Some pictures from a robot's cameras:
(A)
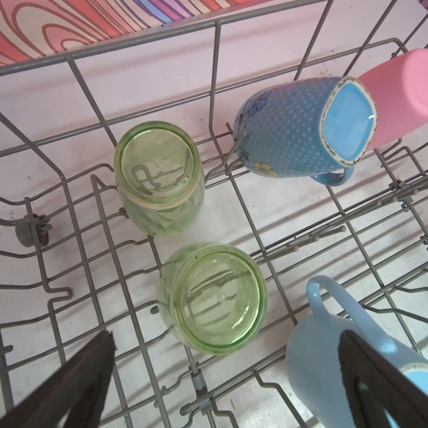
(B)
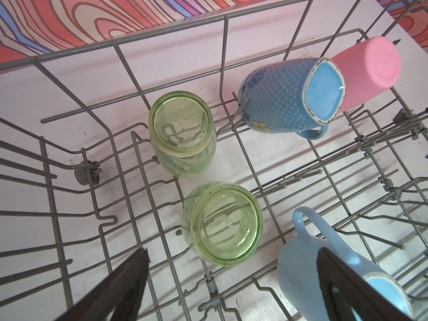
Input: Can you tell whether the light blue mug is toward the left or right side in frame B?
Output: right
